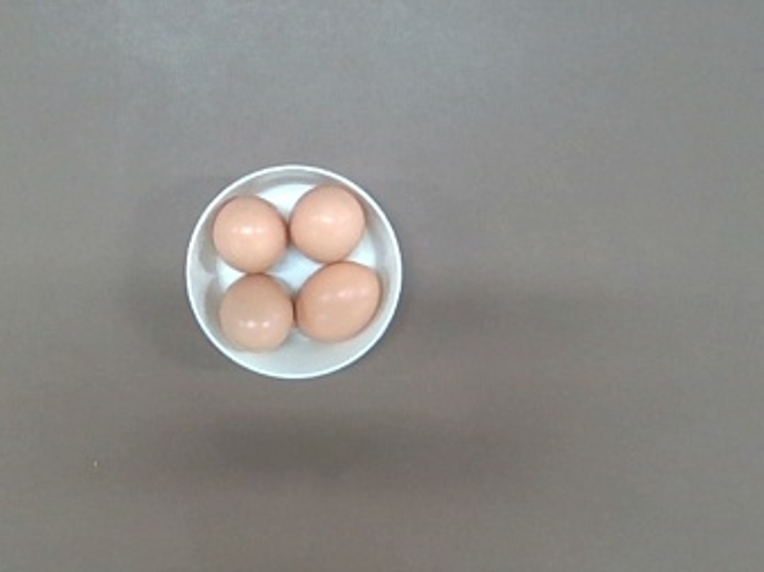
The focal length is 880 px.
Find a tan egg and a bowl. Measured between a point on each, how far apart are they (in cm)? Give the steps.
Tan egg: pixel (327, 219), depth ≈ 47.0 cm
Bowl: pixel (303, 356), depth ≈ 50.6 cm
Offset across the image ≈ 7.5 cm
Depth offset = 50.6 − 47.0 = 3.6 cm
Straight-line distance = √(offset across the image² + depth offset²) = √(7.5² + 3.6²) = 8.3 cm
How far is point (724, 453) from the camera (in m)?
0.552
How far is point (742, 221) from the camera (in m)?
0.514
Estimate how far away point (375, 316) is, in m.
0.501
